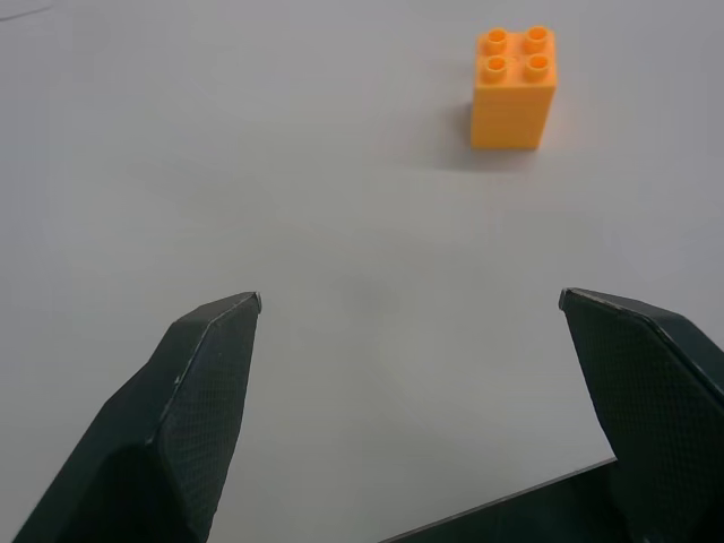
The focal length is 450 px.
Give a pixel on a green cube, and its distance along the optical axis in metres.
This image doesn't seem to have a green cube in it.
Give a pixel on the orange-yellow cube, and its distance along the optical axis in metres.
[514, 87], 0.171 metres
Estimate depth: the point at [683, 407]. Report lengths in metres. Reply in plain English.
Roughly 0.063 metres from the viewpoint.
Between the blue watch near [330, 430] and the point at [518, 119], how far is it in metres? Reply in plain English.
There isn't a blue watch in this view.
